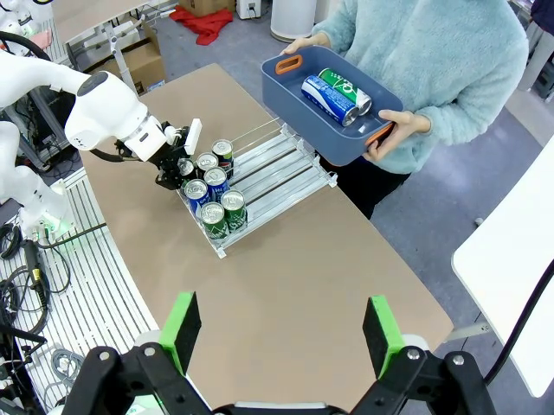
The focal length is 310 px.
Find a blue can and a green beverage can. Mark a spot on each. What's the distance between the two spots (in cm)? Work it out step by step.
Blue can: at (318, 91), depth ≈ 67.5 cm
Green beverage can: at (234, 203), depth ≈ 66.2 cm
Difference in the image plane ≈ 32.1 cm
Depth difference = 67.5 − 66.2 = 1.3 cm
Distance = √(difference in the image plane² + depth difference²) = √(32.1² + 1.3²) = 32.1 cm
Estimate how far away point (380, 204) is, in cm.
187.9
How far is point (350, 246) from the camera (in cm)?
77.6
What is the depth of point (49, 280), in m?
0.820
